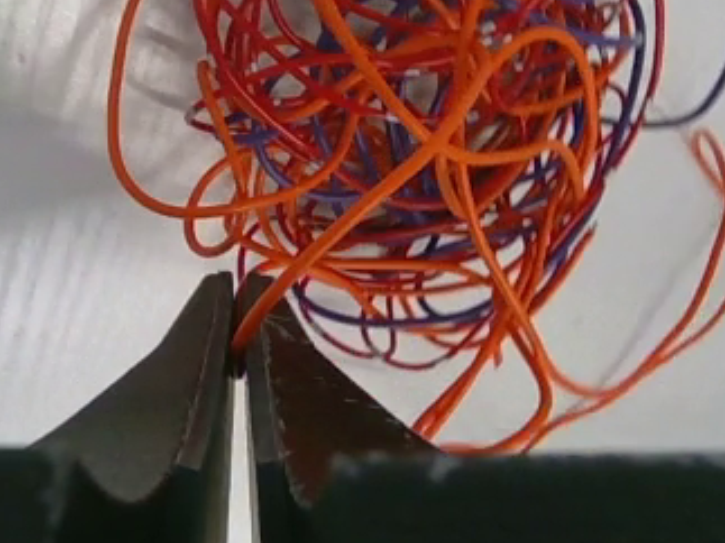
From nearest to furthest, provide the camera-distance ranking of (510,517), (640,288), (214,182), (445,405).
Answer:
(510,517), (214,182), (445,405), (640,288)

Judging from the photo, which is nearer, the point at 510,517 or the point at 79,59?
the point at 510,517

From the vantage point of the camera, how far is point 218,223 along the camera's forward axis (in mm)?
169

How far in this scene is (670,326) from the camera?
0.872 ft

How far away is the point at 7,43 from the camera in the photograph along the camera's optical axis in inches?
5.28

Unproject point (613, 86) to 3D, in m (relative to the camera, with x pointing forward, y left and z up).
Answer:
(0.209, -0.058, 0.043)

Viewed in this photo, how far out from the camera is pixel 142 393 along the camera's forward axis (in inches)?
3.50

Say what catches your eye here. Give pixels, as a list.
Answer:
- cables [414,68]

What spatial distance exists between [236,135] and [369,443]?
0.291ft

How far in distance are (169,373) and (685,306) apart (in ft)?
0.672

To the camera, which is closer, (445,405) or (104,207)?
(104,207)

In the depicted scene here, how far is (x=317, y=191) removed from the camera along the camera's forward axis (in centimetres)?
16.5

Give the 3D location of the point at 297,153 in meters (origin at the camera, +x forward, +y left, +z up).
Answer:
(0.159, 0.013, 0.022)

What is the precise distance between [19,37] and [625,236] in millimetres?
165

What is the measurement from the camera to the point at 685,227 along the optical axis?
0.820 ft

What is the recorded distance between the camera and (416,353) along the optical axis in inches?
8.40

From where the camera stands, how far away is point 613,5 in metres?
0.195
